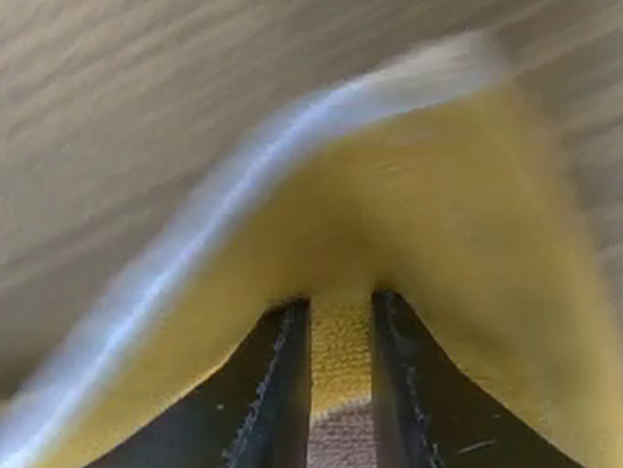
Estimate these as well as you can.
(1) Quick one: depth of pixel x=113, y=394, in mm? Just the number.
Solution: 177
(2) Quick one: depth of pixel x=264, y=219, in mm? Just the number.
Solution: 155
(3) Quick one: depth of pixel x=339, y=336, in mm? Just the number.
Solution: 156
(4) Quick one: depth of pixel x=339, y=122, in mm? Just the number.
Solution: 148
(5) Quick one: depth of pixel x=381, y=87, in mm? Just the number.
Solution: 145
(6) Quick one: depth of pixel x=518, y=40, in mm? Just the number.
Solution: 138
